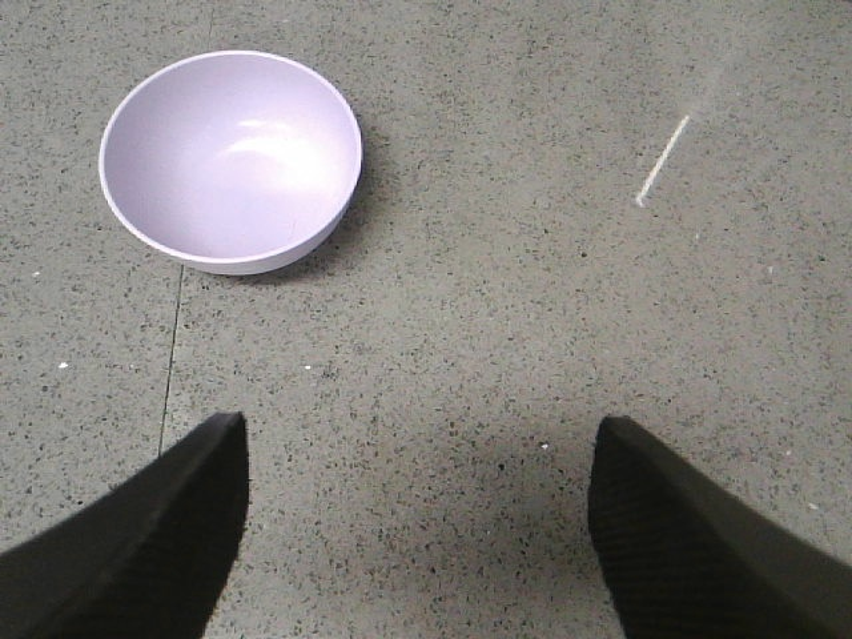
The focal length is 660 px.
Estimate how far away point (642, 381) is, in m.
0.369
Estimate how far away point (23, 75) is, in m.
0.429
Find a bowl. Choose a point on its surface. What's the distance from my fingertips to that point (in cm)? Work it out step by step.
Where the fingertips would meet: at (425, 462), depth ≈ 12.0 cm
Bowl: at (229, 165), depth ≈ 39.6 cm
Ahead = object depth - fingertip depth = 39.6 - 12.0 = 27.6 cm
Right of the fingertips ≈ -11.7 cm
Down from the fingertips ≈ -10.9 cm
Straight-line distance = √(ahead² + right² + down²) = √(27.6² + (-11.7)² + (-10.9)²) = 31.9 cm
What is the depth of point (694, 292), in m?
0.394
